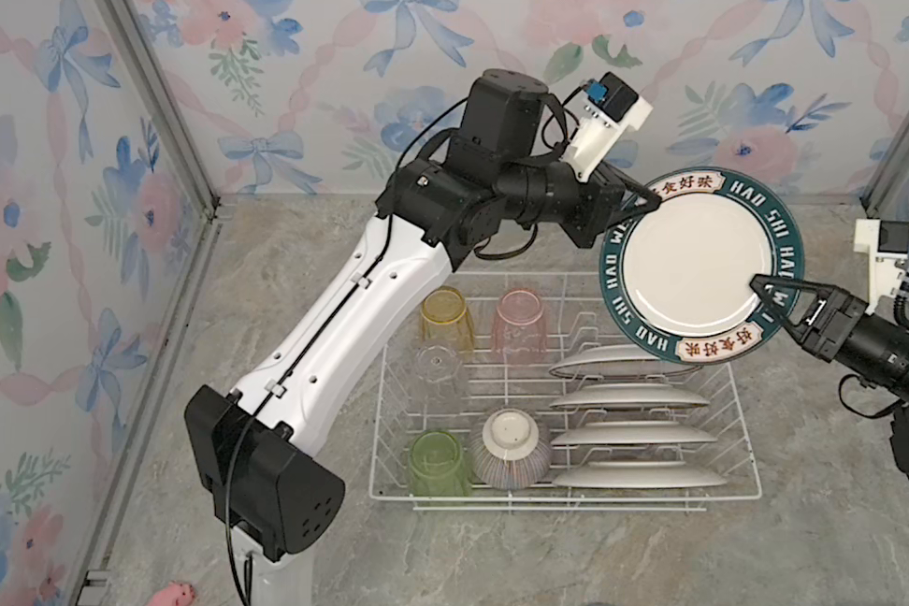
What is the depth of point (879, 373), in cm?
63.8
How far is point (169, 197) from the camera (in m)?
1.164
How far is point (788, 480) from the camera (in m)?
0.914
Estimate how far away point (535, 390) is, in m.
0.993
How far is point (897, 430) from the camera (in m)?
0.604
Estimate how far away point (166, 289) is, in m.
1.152
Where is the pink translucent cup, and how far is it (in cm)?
(516, 339), 95.9 cm
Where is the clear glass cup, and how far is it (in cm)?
(436, 376), 86.4 cm
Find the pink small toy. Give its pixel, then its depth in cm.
(172, 593), 81.0 cm
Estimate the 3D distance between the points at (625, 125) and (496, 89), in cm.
13.3
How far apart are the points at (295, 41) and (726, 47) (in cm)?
64.1
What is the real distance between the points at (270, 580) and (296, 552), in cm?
6.0
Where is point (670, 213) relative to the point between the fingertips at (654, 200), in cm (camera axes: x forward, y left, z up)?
0.1, -1.6, -1.3
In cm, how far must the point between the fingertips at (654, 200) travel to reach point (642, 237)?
3.8
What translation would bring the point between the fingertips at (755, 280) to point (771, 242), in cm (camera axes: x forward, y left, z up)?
-1.2, -1.2, 3.7
